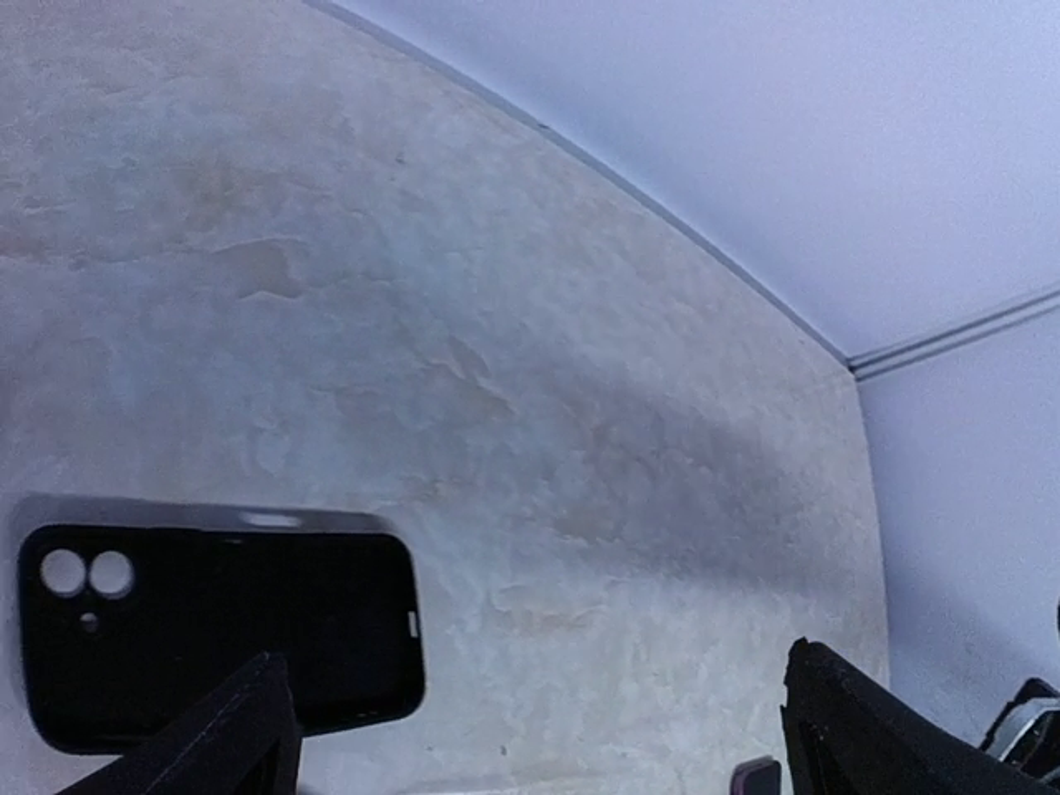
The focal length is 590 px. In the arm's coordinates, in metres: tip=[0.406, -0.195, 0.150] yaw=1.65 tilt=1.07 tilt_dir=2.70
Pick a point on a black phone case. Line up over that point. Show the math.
Black phone case: pixel (116, 666)
Where the gripper would land: (284, 652)
Error right in the picture ≈ -0.063 m
Error up in the picture ≈ -0.012 m
Picture right, in the arm's axes = (cos(yaw), sin(yaw)) = (cos(1.65), sin(1.65)) = (-0.079, 0.997)
Picture up, in the arm's axes = (-sin(yaw), cos(yaw)) = (-0.997, -0.079)
Move = error right × picture right + error up × picture up = -0.063 × (-0.079, 0.997) + (-0.012) × (-0.997, -0.079) = (0.017, -0.062) m
Target = tip + move = (0.406, -0.195) + (0.017, -0.062) = (0.423, -0.257) m
Distance to move = √(0.017² + (-0.062)²) = 0.064 m
Lined up before moving (within 0.02 m)? 0.064 ≥ 0.02, so no
